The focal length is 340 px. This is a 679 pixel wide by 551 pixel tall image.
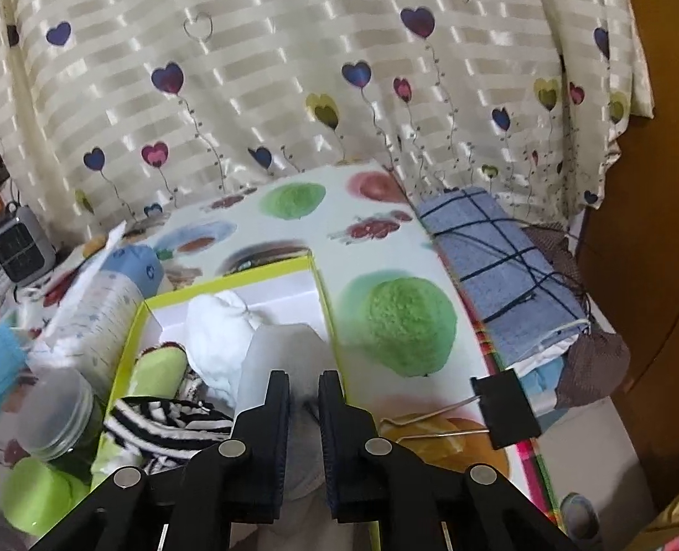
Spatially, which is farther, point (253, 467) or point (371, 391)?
point (371, 391)

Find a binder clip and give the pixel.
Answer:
(505, 409)

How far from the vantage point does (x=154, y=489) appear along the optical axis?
0.192ft

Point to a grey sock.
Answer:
[289, 354]

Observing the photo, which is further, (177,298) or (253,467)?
(177,298)

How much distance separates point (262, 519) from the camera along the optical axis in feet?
0.20

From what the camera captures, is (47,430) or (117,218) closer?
(47,430)

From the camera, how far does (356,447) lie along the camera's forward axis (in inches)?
3.16

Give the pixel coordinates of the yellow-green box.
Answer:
(323, 301)

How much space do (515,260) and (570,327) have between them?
6.02 inches

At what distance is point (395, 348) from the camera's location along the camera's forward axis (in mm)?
225

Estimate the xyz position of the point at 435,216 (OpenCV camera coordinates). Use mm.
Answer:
(182, -112, 621)

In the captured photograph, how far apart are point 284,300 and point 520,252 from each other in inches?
17.76

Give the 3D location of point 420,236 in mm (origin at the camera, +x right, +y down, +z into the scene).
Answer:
(78, -38, 320)

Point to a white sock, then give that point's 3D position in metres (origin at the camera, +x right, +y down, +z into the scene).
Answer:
(219,333), at (-0.067, 0.033, 0.182)

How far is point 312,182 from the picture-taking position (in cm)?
45.2

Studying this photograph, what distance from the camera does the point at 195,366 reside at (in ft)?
0.61

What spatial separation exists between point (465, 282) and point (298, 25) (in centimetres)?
49.9

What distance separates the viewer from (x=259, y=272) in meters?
0.26

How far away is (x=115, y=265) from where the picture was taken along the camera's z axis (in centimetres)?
24.3

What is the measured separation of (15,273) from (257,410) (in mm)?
640
